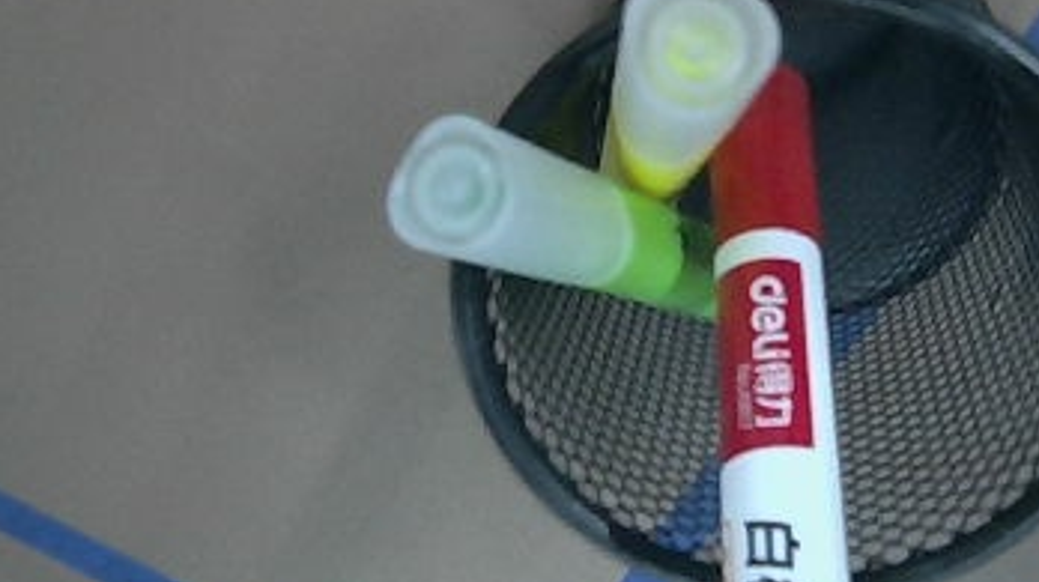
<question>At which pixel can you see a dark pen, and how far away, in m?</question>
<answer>I don't see any dark pen in this image.</answer>
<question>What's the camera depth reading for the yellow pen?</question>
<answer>Roughly 0.155 m.</answer>
